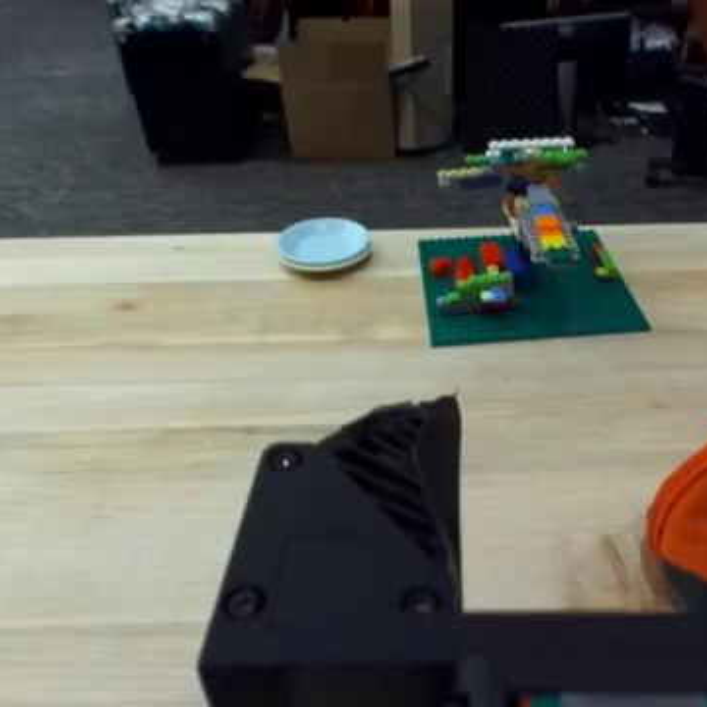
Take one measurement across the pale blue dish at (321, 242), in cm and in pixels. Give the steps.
Actual size ≈ 8.0 cm
Edge pixels: (277, 242), (370, 242)
Size in the image = 370 - 277 = 93 px
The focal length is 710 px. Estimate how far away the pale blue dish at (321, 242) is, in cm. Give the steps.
Distance = focal length × actual size / size in the image = 710 × 8.0 / 93 = 61.1 cm
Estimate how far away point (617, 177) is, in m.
3.067
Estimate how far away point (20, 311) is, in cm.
55.3
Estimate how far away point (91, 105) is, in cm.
389.2
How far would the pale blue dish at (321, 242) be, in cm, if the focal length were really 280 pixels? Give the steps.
Distance = focal length × actual size / size in the image = 280 × 8.0 / 93 = 24.1 cm
